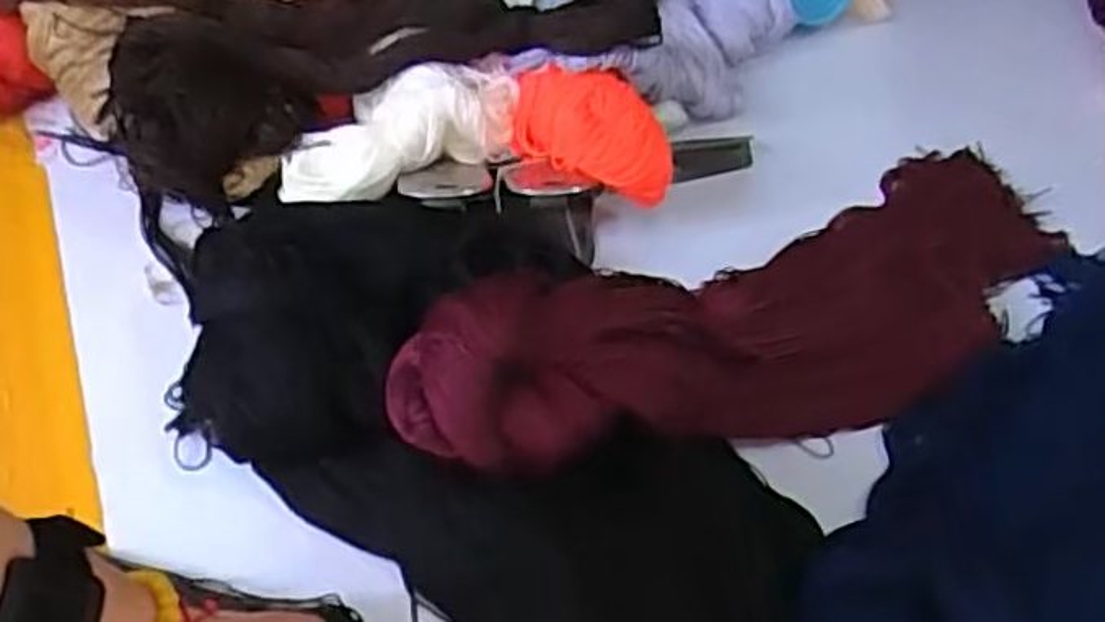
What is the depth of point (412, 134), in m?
0.580
